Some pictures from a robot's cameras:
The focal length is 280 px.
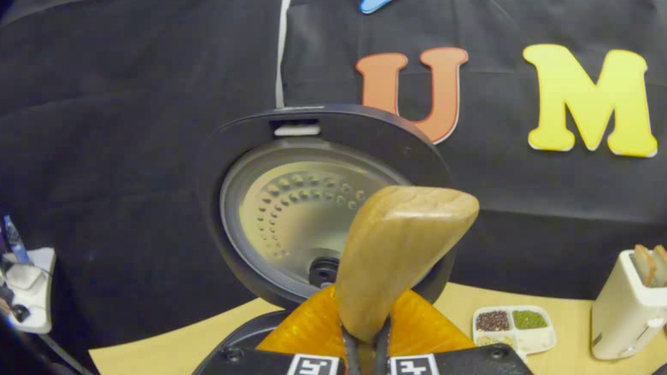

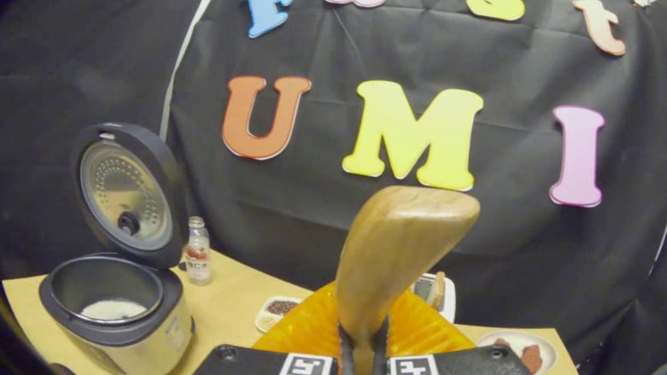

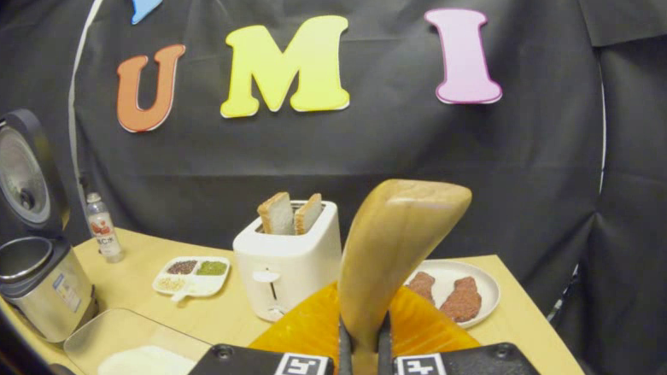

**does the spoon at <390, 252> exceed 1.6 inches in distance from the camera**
yes

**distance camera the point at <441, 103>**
approximately 23.3 inches

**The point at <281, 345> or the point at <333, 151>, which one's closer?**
the point at <281, 345>

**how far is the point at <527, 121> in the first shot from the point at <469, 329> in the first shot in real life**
approximately 21.2 inches

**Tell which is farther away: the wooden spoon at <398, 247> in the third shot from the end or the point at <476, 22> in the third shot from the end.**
the point at <476, 22> in the third shot from the end

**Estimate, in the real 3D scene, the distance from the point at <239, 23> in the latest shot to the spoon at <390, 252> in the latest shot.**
approximately 33.7 inches

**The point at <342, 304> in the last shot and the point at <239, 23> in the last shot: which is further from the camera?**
the point at <239, 23> in the last shot

